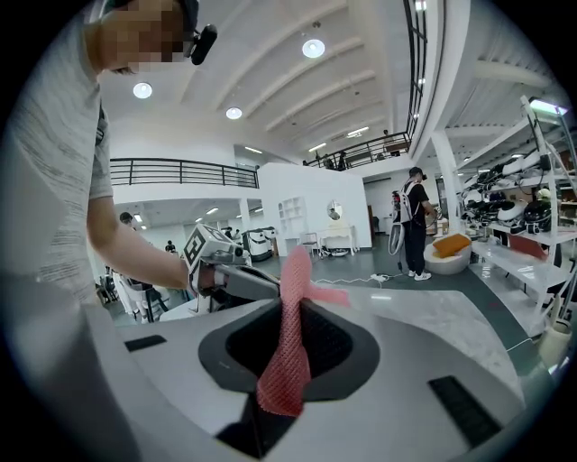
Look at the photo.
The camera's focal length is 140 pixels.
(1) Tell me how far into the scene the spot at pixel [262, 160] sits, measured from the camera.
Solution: The spot at pixel [262, 160] sits about 587.5 centimeters away.
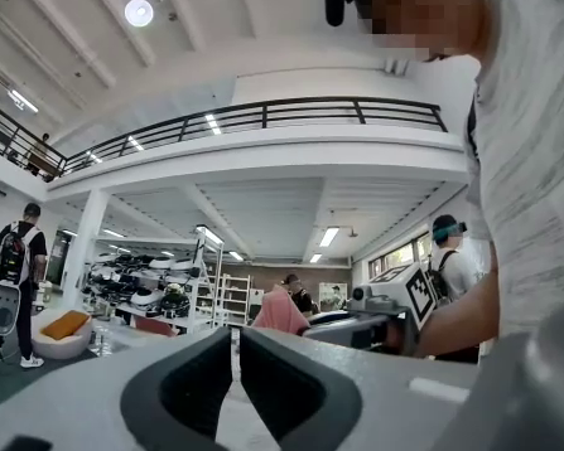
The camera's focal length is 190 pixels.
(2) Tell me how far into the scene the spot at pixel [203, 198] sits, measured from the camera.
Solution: The spot at pixel [203, 198] sits about 307.7 centimeters away.
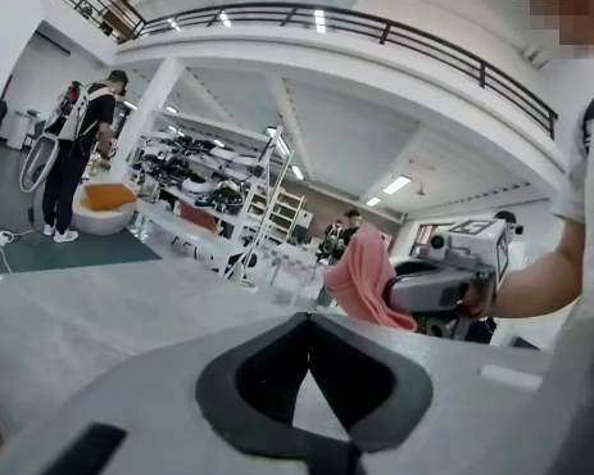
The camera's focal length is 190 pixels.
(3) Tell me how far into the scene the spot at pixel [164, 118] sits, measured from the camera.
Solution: The spot at pixel [164, 118] sits about 216.2 centimeters away.
